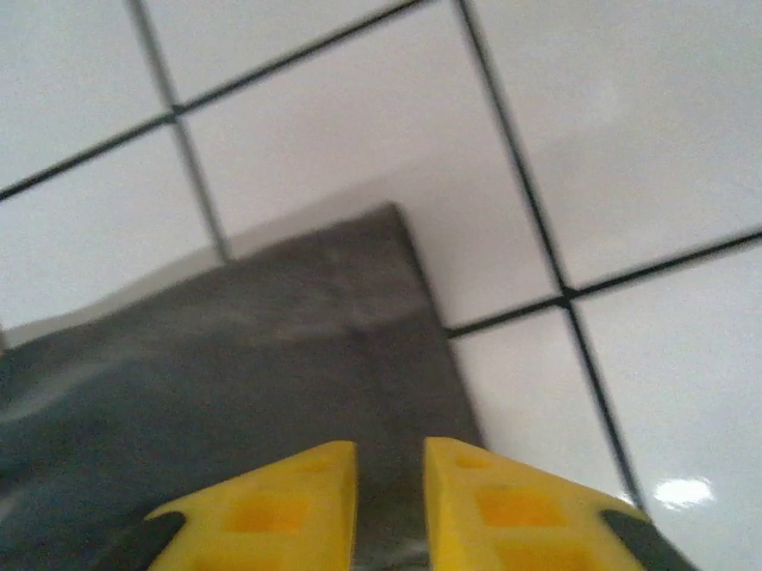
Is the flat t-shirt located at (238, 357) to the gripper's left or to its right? That's left.
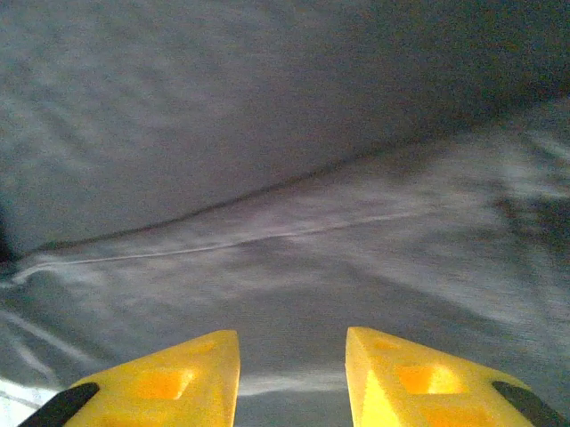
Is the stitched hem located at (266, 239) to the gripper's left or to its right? That's left.
